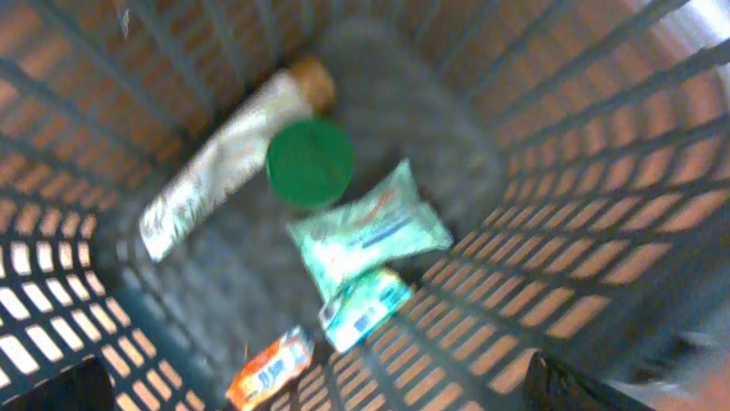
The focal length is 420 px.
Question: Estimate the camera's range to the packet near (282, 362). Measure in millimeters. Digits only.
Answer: 334

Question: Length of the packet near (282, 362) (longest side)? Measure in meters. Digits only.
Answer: 0.081

